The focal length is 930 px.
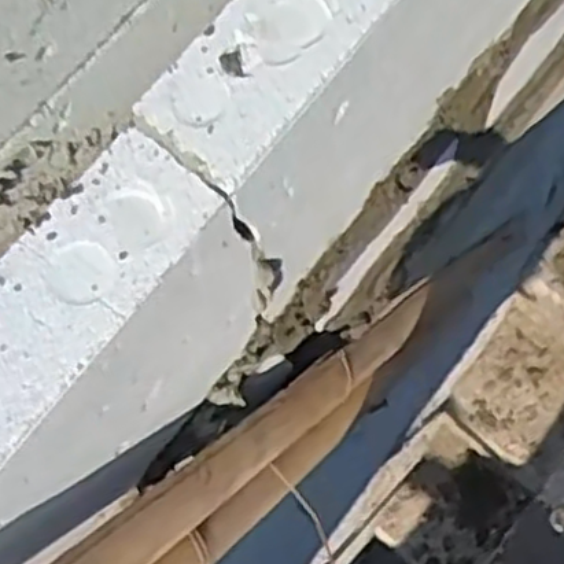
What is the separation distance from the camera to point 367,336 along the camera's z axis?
827 mm

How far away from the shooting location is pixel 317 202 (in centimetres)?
60.7

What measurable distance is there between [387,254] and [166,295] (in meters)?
0.35

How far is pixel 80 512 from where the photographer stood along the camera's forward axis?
586 mm

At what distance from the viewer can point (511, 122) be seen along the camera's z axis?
2.863 feet

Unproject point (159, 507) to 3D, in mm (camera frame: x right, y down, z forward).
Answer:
(-72, 136, 576)

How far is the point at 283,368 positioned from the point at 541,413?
1.12m

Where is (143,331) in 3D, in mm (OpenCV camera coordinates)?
(-72, 26, 510)

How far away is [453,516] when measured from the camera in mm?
1905

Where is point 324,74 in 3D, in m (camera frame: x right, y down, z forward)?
(0.024, -0.112, 0.508)

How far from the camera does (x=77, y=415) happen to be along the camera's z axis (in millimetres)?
502

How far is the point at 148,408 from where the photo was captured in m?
0.59

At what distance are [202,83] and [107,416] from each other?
0.626 ft

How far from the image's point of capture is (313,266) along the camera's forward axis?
2.225 ft

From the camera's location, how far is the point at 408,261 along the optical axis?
847mm

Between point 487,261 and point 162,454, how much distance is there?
632 mm
